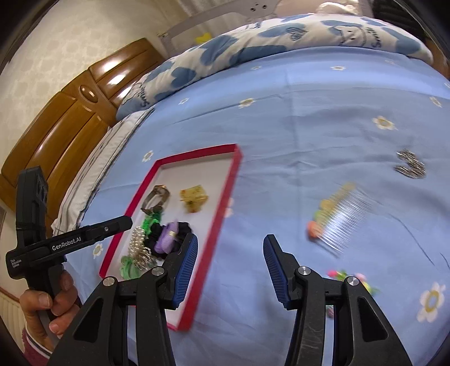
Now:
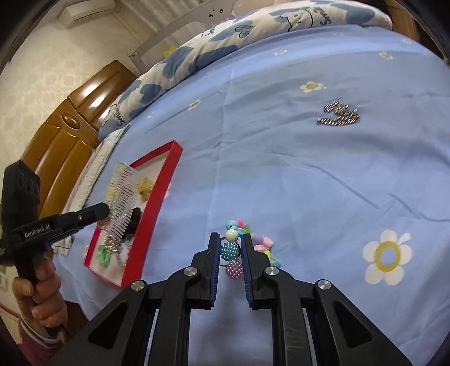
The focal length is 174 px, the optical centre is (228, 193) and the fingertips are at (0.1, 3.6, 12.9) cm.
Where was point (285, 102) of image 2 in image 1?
[362, 133]
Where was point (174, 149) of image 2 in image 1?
[237, 155]
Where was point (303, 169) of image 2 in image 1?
[388, 220]
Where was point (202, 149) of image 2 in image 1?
[272, 164]
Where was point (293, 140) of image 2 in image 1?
[378, 184]
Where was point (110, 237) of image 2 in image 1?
[142, 252]
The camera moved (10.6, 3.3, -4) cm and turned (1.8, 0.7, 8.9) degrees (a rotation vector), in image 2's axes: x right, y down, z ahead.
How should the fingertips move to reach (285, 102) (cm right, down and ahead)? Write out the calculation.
Same point in image 1: (362, 133)
Lens distortion: too large to triangulate
Depth ≈ 25.9 cm
Right of the camera ≈ 9.8 cm
Down from the camera ≈ -15.8 cm
From the fingertips = (right, down, depth) - fingertips = (9.8, -15.8, 25.9) - (0.1, 3.6, 12.9) = (9.7, -19.4, 13.0) cm
Between the fingers? no
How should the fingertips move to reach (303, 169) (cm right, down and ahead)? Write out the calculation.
Same point in image 1: (388, 220)
Lens distortion: too large to triangulate
Depth ≈ 17.5 cm
Right of the camera ≈ 8.2 cm
Down from the camera ≈ -2.6 cm
From the fingertips = (right, down, depth) - fingertips = (8.2, -2.6, 17.5) - (0.1, 3.6, 12.9) = (8.1, -6.2, 4.6) cm
Between the fingers? no
